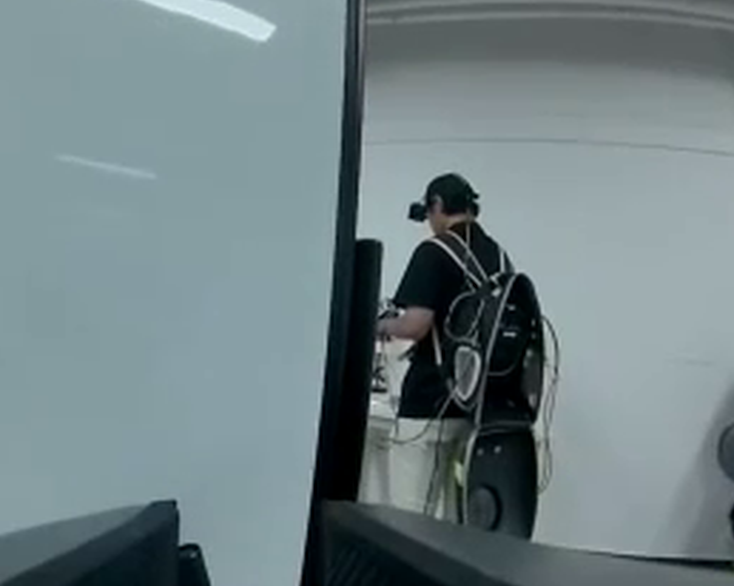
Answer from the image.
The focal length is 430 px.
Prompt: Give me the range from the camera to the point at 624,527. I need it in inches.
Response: 84.1 inches

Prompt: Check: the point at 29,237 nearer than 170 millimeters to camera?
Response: yes

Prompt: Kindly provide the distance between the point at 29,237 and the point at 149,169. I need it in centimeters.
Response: 6.0 centimeters

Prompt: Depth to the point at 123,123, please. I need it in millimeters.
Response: 151 millimeters

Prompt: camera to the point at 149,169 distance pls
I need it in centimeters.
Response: 16.3 centimeters

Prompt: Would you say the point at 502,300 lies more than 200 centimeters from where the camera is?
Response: no

